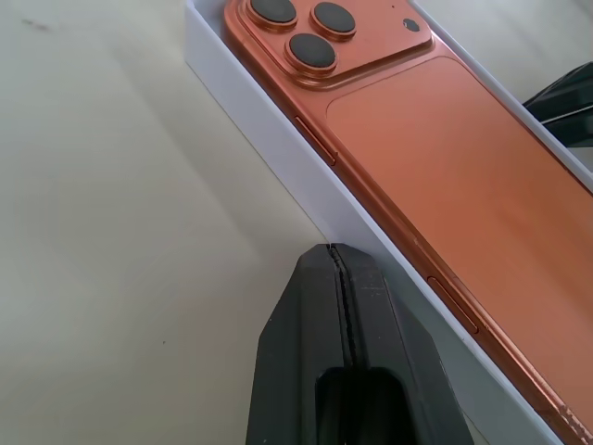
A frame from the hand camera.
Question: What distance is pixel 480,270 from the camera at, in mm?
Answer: roughly 91mm

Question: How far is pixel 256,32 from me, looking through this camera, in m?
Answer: roughly 0.103m

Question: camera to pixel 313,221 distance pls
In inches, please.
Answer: roughly 4.2in

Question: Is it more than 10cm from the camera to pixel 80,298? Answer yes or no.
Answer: no

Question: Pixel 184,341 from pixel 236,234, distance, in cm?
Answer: roughly 3.1cm

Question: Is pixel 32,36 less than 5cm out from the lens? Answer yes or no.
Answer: no

